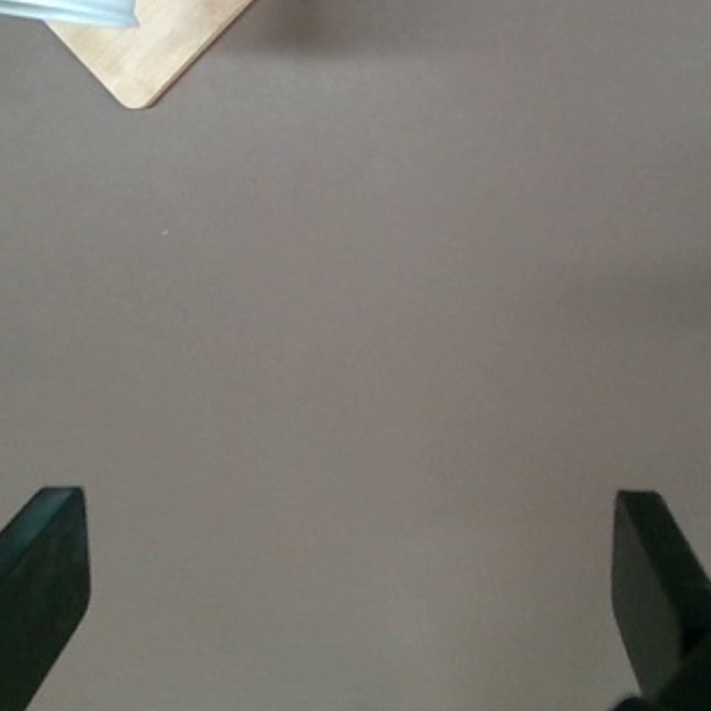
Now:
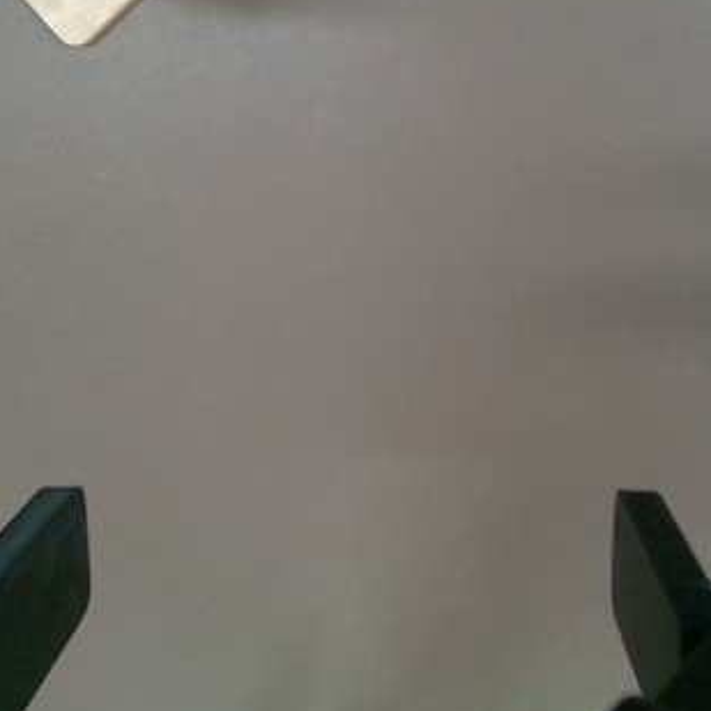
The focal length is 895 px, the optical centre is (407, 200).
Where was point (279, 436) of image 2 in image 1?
[349, 488]
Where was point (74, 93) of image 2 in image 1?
[135, 155]
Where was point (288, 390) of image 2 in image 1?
[357, 442]
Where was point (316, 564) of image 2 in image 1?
[391, 617]
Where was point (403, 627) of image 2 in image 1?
[482, 678]
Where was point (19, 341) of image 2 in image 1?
[89, 401]
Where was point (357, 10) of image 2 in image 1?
[412, 61]
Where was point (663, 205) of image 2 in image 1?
out of view
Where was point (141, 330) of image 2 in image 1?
[208, 386]
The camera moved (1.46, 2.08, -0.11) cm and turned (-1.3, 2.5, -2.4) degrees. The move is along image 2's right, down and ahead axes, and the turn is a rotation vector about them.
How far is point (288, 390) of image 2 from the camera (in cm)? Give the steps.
Match in image 1: (357, 442)
Lens distortion: small
Corrected for the turn = (357, 442) rotated by (1.3, -2.5, 2.4) degrees = (308, 418)
Shift in y = 418 - 390 = 28 px
Pixels from centre = 418 - 200 = 218 px
Depth = (focal length * move down - pixels from centre * move ahead) / shift = (895 * 2.08 - 218 * (-0.11)) / 28 = (1861.6 - (-23.98)) / 28 = 1885.58 / 28 = 67.3 cm
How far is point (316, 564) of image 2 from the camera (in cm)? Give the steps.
Match in image 1: (391, 617)
Lens distortion: small
Corrected for the turn = (391, 617) rotated by (1.3, -2.5, 2.4) degrees = (335, 592)
Shift in y = 592 - 564 = 28 px
Pixels from centre = 592 - 200 = 392 px
Depth = (focal length * move down - pixels from centre * move ahead) / shift = (895 * 2.08 - 392 * (-0.11)) / 28 = (1861.6 - (-43.12)) / 28 = 1904.72 / 28 = 68.0 cm
